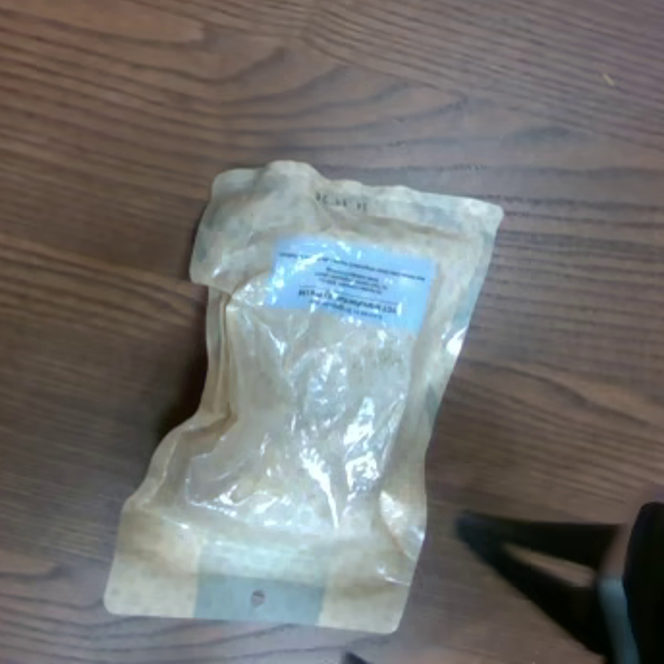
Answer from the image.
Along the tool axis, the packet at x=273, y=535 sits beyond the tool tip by 0.151 m.
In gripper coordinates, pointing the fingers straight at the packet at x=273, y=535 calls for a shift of 0.006 m left and 0.151 m down.
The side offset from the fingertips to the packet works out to 0.006 m left.
